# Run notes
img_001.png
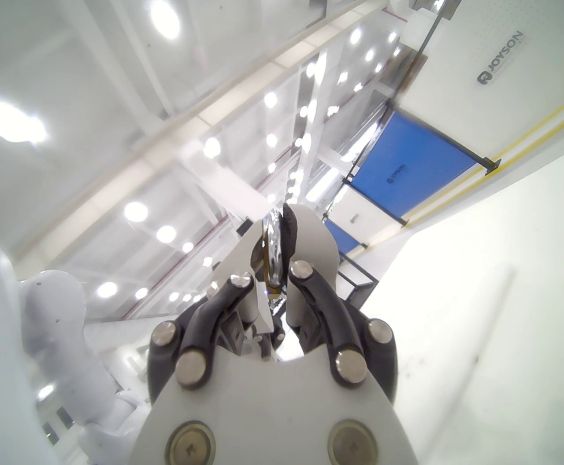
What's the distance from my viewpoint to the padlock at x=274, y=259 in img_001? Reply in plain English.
It's roughly 0.1 meters from the lens.
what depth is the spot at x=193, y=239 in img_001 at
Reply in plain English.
5.7 meters from the camera.
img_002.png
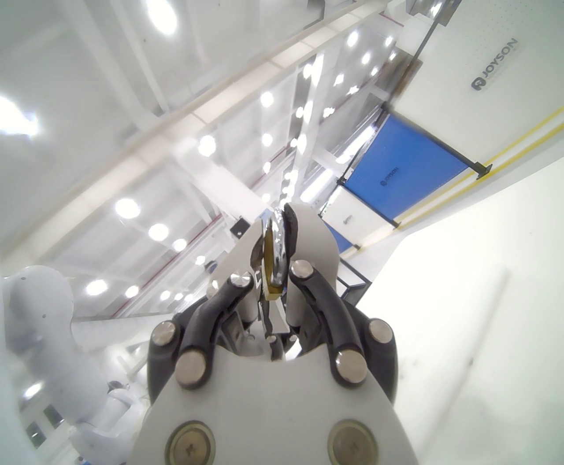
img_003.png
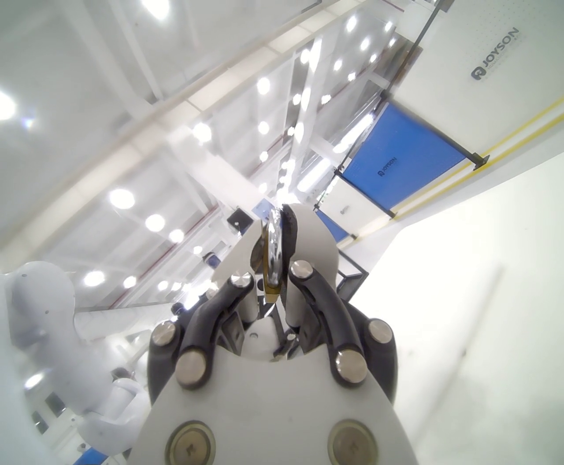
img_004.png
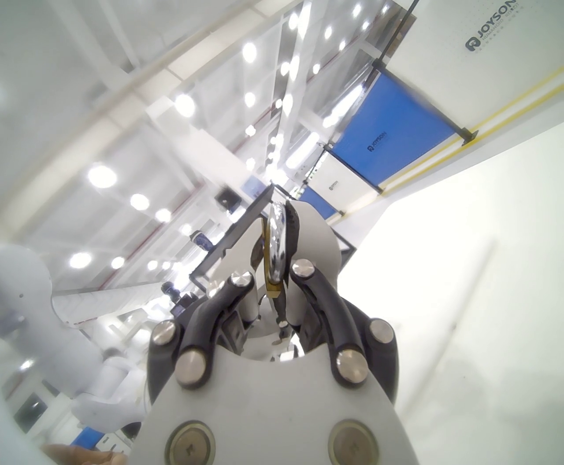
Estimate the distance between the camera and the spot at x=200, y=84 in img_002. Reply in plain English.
3.5 meters.
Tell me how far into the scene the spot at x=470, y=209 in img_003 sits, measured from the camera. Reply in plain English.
It's 0.4 meters away.
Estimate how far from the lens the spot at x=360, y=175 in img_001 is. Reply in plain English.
2.9 meters or so.
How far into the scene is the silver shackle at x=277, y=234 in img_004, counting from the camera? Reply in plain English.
About 0.1 meters from the camera.
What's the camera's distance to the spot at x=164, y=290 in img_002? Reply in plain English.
About 6.2 meters from the camera.
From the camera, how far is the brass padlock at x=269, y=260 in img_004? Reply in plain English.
It's about 0.1 meters away.
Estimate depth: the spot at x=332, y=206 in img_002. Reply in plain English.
I'd say 3.6 meters.
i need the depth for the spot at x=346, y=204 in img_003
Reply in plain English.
That's 3.5 meters.
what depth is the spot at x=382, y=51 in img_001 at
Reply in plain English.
Its depth is about 5.6 meters.
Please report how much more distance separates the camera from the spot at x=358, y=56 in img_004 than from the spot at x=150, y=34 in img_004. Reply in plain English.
Approximately 3.2 meters.
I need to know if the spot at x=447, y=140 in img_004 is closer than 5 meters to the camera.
Yes.
